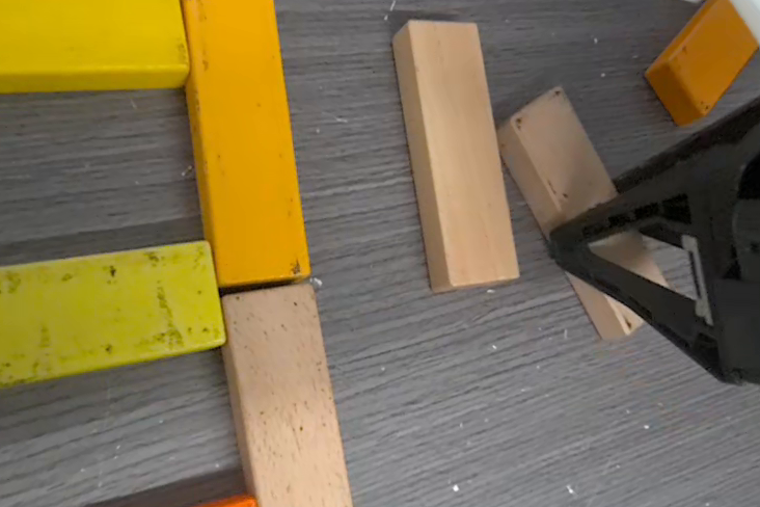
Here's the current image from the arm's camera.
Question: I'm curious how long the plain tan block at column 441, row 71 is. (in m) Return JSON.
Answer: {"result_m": 0.089}

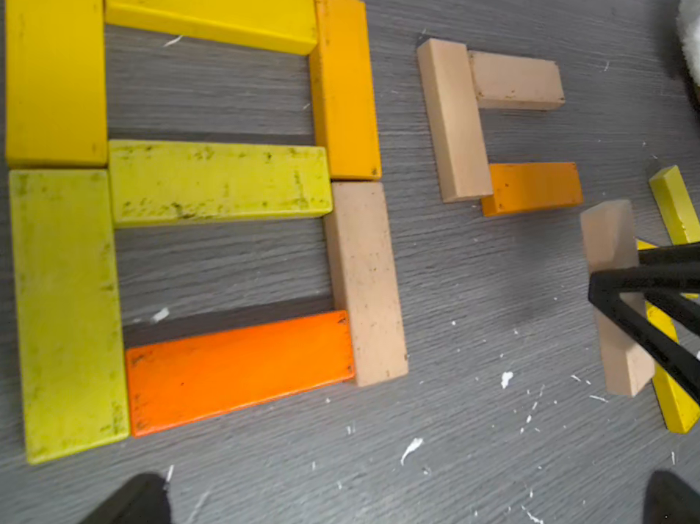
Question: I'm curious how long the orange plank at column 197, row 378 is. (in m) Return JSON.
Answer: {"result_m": 0.088}

